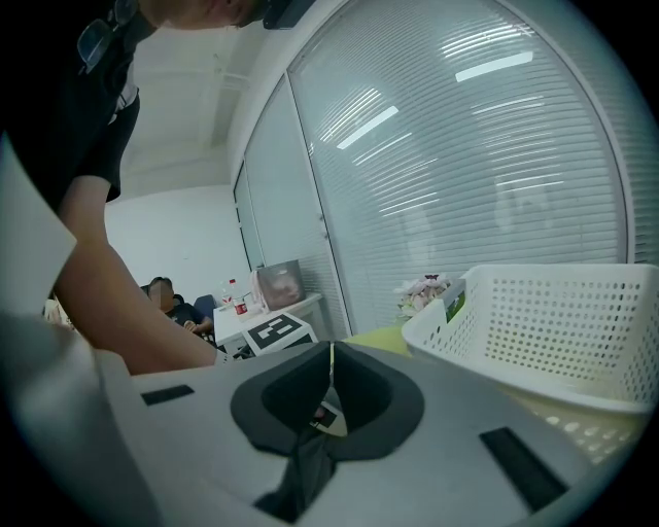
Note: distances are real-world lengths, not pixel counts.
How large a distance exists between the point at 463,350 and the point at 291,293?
2.621 feet

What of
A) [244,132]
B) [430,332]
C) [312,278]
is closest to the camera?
[430,332]

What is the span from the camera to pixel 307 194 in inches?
31.26

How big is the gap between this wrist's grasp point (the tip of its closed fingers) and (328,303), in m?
0.80

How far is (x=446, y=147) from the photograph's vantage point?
321 millimetres

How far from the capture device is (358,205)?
59.9 cm

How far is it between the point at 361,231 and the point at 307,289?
0.58 meters

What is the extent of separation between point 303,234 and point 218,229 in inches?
75.64

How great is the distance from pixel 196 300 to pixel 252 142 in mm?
2060

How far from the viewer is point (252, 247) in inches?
71.40

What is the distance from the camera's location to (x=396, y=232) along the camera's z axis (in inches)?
20.23

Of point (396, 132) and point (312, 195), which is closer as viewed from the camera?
point (396, 132)

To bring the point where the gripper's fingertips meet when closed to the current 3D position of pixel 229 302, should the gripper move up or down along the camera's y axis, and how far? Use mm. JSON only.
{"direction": "down", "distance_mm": 169}

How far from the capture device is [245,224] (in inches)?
74.75

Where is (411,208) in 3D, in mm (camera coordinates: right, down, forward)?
(258, -177, 455)

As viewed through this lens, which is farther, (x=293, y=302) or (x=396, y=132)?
(x=293, y=302)

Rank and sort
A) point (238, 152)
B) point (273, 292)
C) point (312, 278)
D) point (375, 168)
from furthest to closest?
point (238, 152) > point (312, 278) > point (273, 292) > point (375, 168)

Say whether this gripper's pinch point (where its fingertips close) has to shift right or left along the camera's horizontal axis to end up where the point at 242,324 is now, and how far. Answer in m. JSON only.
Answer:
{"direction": "left", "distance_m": 0.429}

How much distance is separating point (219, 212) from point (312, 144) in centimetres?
211.5

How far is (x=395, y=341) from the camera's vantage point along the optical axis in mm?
405

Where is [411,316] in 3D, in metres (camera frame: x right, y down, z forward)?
(0.165, 0.111, 0.292)

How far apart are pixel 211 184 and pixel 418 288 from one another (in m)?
2.97

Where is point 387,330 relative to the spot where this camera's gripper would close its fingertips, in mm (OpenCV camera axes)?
(190, 169, 361)

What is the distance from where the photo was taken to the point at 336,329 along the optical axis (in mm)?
896

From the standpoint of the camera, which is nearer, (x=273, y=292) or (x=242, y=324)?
(x=242, y=324)

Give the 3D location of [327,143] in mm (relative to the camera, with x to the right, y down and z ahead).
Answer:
(-17, -556, 618)

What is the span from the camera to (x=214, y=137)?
183.9 centimetres
